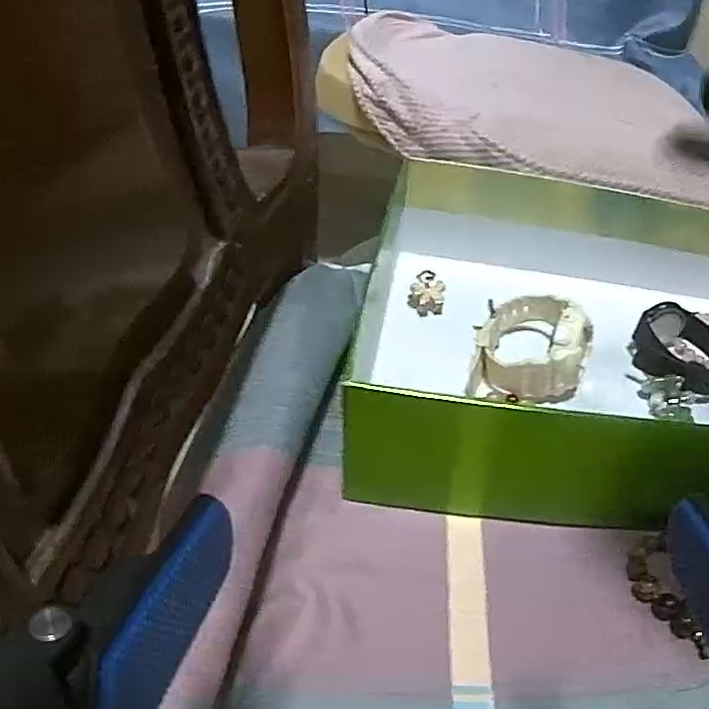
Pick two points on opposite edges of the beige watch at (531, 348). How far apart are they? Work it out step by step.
Physical size ≈ 5.9 cm
Opposite edges: (475, 342), (588, 354)
Size in pixels = sqrt((588 - 475)^2 + (354 - 342)^2) = 114 px
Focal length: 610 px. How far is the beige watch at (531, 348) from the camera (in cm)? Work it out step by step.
Depth = focal length * physical size / size in pixels = 610 * 5.9 / 114 = 31.6 cm
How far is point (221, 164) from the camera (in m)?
0.213
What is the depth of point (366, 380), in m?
0.304
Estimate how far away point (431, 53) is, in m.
0.540
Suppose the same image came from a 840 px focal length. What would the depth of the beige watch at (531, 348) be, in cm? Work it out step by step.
Depth = focal length * physical size / size in pixels = 840 * 5.9 / 114 = 43.5 cm
